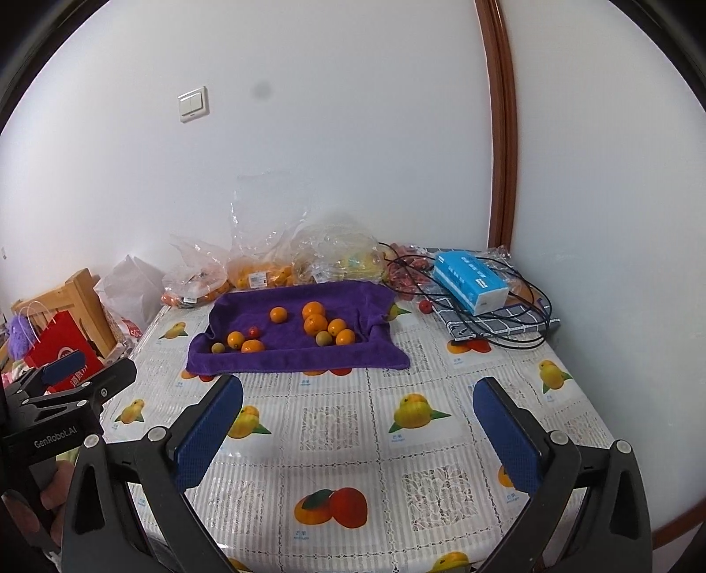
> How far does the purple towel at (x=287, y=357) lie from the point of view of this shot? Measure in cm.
41.9 cm
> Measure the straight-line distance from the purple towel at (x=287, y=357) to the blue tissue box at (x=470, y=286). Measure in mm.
350 mm
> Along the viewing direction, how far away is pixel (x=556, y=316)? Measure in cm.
49.2 cm
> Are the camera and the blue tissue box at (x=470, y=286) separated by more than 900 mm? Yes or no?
no
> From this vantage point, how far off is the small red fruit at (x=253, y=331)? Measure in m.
0.491 m
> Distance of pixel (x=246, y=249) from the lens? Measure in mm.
469 mm
